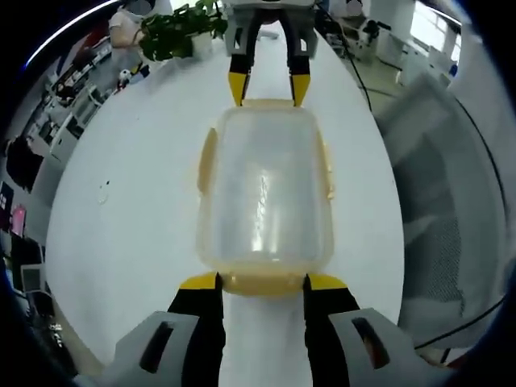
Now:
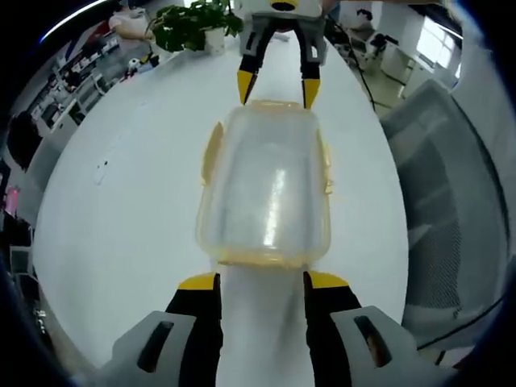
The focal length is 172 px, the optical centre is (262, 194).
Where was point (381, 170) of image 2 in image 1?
[379, 167]
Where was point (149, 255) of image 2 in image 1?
[156, 268]
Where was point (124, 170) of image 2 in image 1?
[125, 187]
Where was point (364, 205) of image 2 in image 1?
[362, 205]
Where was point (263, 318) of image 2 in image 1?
[266, 322]
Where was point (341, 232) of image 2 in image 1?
[339, 235]
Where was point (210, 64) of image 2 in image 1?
[200, 70]
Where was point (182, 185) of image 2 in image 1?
[181, 199]
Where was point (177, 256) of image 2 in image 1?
[182, 268]
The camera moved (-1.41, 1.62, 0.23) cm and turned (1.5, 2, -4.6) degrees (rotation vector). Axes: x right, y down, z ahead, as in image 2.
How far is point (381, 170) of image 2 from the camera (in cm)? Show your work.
In image 1: (379, 167)
Lens distortion: too large to triangulate
Depth by eye ≈ 23.3 cm
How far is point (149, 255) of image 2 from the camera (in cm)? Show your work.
In image 1: (156, 268)
Lens distortion: too large to triangulate
Depth by eye ≈ 18.5 cm
